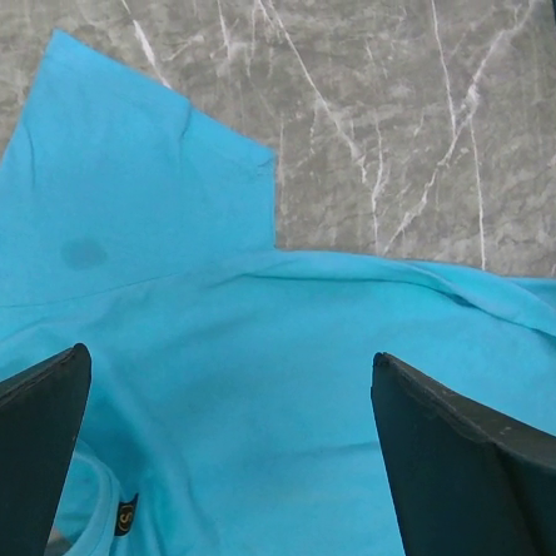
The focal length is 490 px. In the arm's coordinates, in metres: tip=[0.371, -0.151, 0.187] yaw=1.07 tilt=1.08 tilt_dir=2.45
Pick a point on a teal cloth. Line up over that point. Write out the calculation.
Teal cloth: at (120, 234)
Where the gripper would land: (150, 373)
Gap right in the image ~ -0.022 m
Gap up in the image ~ 0.087 m
Image right, in the arm's axes = (cos(yaw), sin(yaw)) = (cos(1.07), sin(1.07)) = (0.480, 0.877)
Image up, in the arm's axes = (-sin(yaw), cos(yaw)) = (-0.877, 0.480)
Move = gap right * image right + gap up * image up = -0.022 * (0.480, 0.877) + 0.087 * (-0.877, 0.480) = (-0.087, 0.022) m
Target = tip + move = (0.371, -0.151) + (-0.087, 0.022) = (0.284, -0.129) m
Length of the move = sqrt((-0.087)**2 + 0.022**2) = 0.090 m
Lined up already (within 0.02 m)? 0.090 >= 0.02, so no
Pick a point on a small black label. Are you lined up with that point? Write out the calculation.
Small black label: at (127, 510)
Where the gripper would land: (150, 373)
Gap right in the image ~ -0.015 m
Gap up in the image ~ -0.072 m
Image right, in the arm's axes = (cos(yaw), sin(yaw)) = (cos(1.07), sin(1.07)) = (0.480, 0.877)
Image up, in the arm's axes = (-sin(yaw), cos(yaw)) = (-0.877, 0.480)
Move = gap right * image right + gap up * image up = -0.015 * (0.480, 0.877) + (-0.072) * (-0.877, 0.480) = (0.056, -0.048) m
Target = tip + move = (0.371, -0.151) + (0.056, -0.048) = (0.427, -0.199) m
Length of the move = sqrt(0.056**2 + (-0.048)**2) = 0.074 m
Lined up (within 0.02 m)? 0.074 >= 0.02, so no
